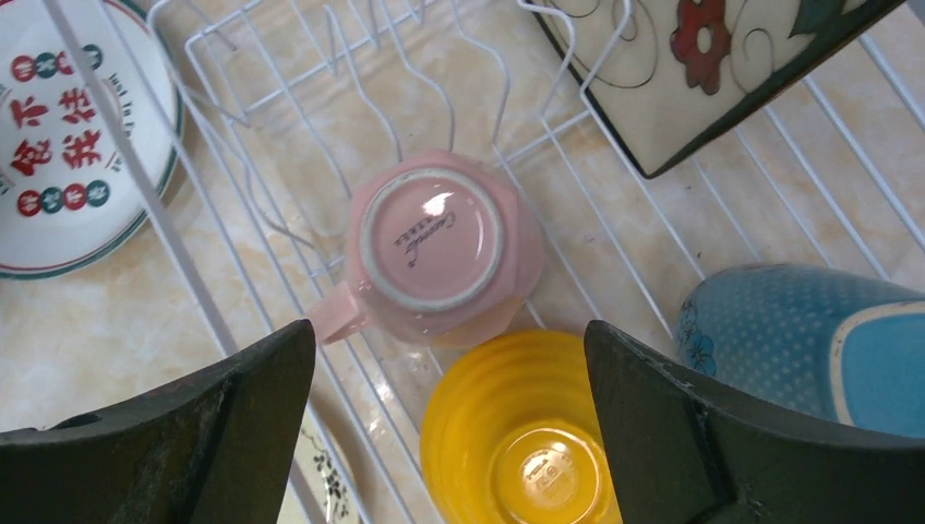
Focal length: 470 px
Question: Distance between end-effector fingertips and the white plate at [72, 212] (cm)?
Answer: 31 cm, roughly.

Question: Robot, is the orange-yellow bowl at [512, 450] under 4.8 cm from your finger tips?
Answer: No

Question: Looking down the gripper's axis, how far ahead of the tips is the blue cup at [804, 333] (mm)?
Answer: 5 mm more.

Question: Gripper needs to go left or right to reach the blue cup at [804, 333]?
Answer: Right, judging by the image.

